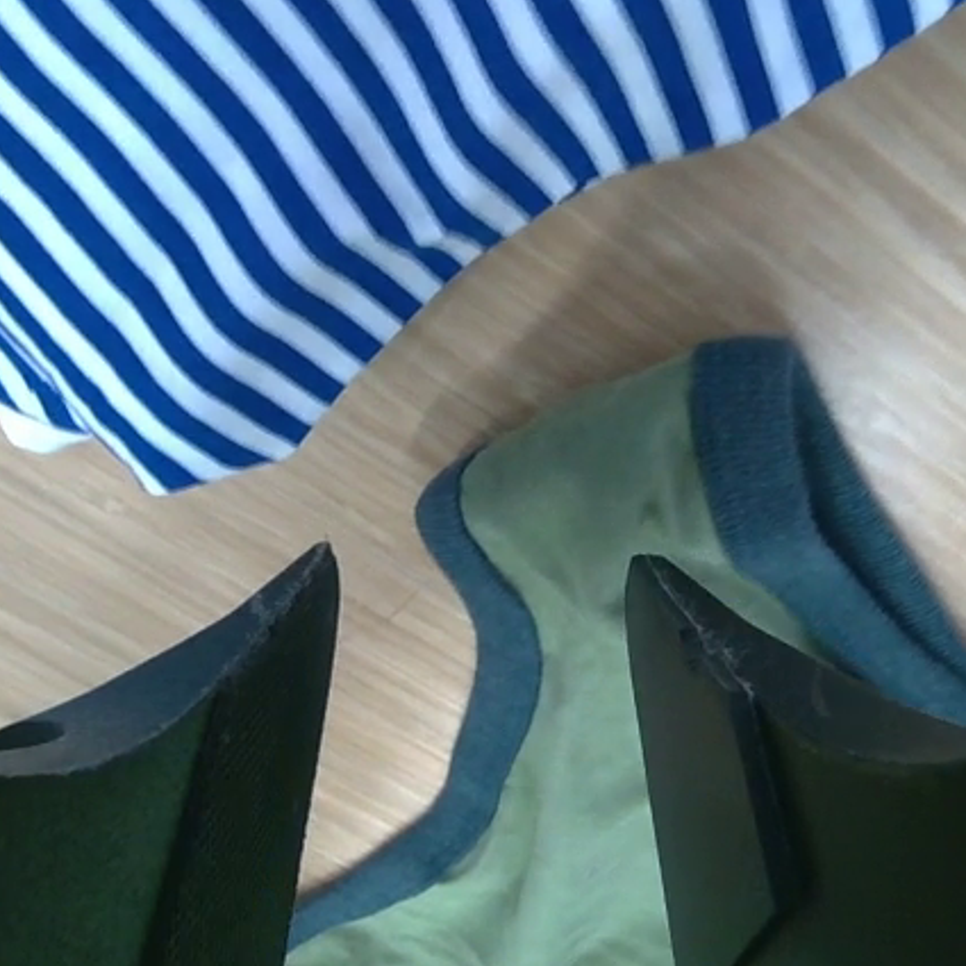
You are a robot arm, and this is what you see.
**Question:** Exercise: find the lateral displacement from the fingertips to the cloth at column 176, row 151.
Options: 4.6 centimetres to the left | 4.6 centimetres to the right
**Answer:** 4.6 centimetres to the left

**Question:** Along the approach axis only, how far from the fingertips to the cloth at column 176, row 151?
Options: 27.9 centimetres | 7.5 centimetres | 3.9 centimetres | 14.5 centimetres
**Answer:** 3.9 centimetres

